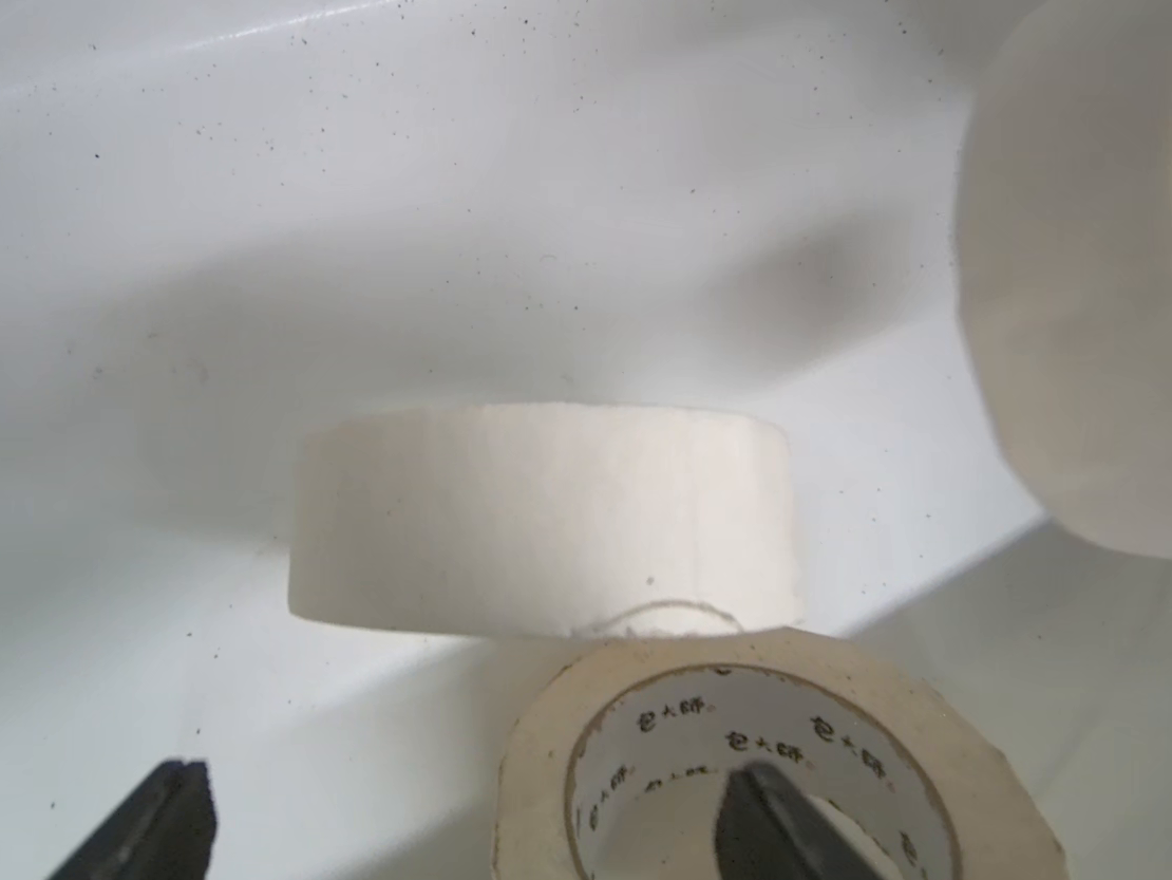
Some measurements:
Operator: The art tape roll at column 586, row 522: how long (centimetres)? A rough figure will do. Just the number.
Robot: 10
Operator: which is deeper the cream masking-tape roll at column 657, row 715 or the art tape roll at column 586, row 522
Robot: cream masking-tape roll
